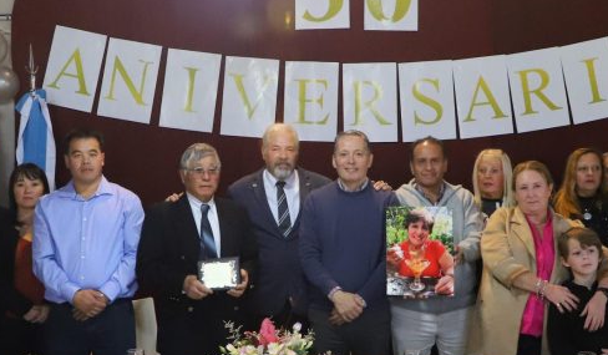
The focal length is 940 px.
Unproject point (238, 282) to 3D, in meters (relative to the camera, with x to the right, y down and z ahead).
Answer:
(-0.30, 0.48, 4.24)

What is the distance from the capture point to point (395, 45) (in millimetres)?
5925

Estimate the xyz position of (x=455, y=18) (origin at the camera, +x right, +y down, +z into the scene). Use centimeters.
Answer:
(94, -99, 592)

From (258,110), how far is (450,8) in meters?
1.35

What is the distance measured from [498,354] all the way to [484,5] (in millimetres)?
2588

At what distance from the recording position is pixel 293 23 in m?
5.92

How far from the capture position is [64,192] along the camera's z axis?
4382 mm

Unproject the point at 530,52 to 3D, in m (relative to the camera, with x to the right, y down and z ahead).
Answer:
(1.39, -0.77, 5.89)

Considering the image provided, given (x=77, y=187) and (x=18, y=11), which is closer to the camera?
(x=77, y=187)

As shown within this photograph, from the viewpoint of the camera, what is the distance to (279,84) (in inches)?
233

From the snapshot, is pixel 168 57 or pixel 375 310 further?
pixel 168 57

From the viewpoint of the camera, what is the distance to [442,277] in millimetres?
4213

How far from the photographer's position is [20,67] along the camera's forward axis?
19.4ft

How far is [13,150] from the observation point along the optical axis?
603cm

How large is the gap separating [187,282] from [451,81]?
2.42 metres

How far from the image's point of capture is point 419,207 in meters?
4.36

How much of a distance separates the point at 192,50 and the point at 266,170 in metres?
1.46

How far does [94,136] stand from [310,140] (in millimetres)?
1811

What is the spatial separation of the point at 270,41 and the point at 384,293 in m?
2.17

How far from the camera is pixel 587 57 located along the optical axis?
5879mm

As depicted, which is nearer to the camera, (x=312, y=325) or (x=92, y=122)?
(x=312, y=325)
